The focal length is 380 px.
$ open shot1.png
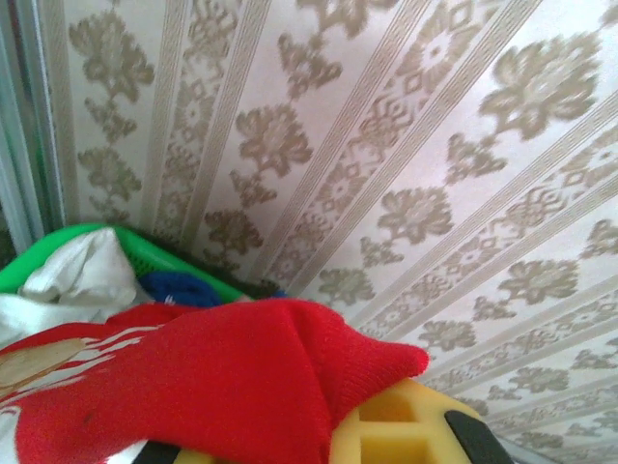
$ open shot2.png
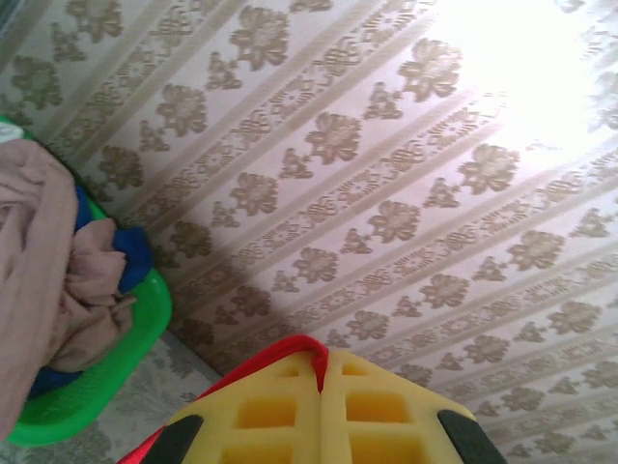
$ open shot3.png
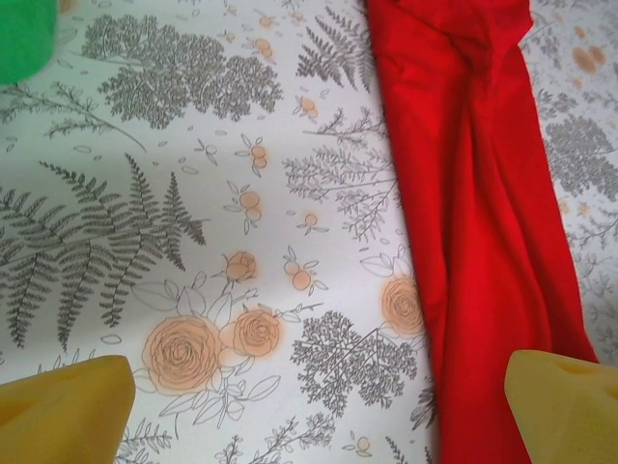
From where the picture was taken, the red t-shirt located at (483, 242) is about 29 centimetres away.
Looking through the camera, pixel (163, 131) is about 24 centimetres away.
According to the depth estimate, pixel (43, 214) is 20 centimetres from the camera.
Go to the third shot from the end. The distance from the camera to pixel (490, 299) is 39 centimetres.
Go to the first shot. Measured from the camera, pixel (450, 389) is 54 centimetres away.
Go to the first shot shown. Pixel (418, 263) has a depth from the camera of 38 centimetres.
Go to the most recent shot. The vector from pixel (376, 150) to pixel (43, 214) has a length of 22 centimetres.
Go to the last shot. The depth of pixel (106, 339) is 19 centimetres.
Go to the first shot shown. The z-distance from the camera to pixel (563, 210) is 30 centimetres.
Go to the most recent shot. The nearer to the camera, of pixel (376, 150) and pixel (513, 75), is pixel (376, 150).
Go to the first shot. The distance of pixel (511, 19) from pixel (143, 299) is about 40 centimetres.
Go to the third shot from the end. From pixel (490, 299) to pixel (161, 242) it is 38 centimetres.
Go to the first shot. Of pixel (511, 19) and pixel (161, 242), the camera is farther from pixel (161, 242).
